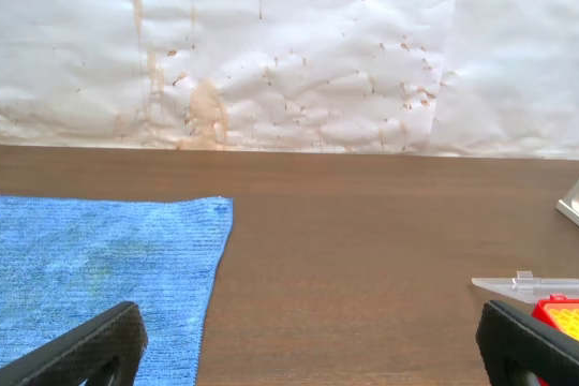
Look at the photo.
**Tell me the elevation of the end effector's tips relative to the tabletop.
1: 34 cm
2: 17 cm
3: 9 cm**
2

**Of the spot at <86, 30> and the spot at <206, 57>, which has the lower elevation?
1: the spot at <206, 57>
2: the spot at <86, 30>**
1

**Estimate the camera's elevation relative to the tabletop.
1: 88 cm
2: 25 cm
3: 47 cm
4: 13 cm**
2

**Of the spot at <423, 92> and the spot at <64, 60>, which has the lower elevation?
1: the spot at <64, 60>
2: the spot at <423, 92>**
2

